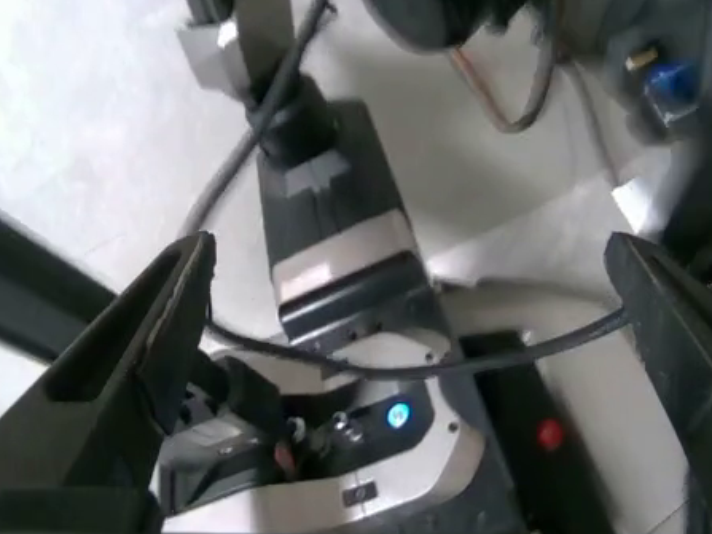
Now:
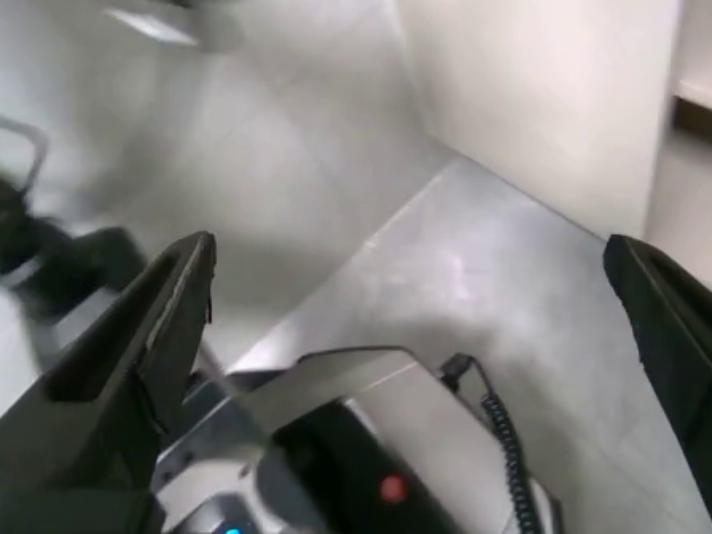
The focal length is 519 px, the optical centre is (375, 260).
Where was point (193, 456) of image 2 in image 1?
[381, 326]
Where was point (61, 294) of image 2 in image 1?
[298, 147]
